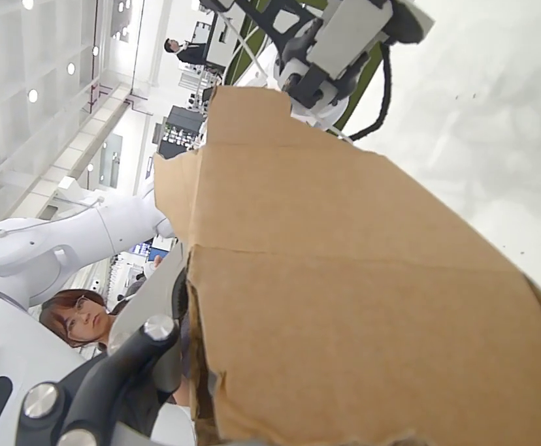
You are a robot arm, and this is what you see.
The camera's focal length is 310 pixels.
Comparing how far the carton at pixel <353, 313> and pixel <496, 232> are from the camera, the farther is pixel <496, 232>.
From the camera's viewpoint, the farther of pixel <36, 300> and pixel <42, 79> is pixel <42, 79>.
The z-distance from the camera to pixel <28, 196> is 204 inches.
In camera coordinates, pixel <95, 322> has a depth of 35 inches.
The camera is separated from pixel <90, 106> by 263 inches.
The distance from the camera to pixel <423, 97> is 17 inches.
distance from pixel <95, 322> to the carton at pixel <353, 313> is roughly 42 inches
